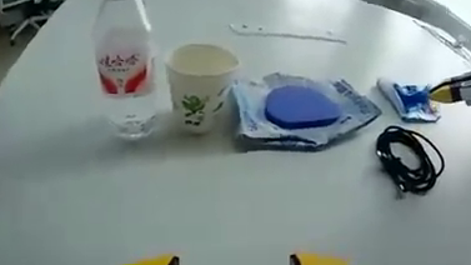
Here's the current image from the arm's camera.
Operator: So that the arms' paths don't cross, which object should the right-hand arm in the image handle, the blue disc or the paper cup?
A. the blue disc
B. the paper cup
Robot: A. the blue disc
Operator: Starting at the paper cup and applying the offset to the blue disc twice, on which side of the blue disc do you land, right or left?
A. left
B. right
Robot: B. right
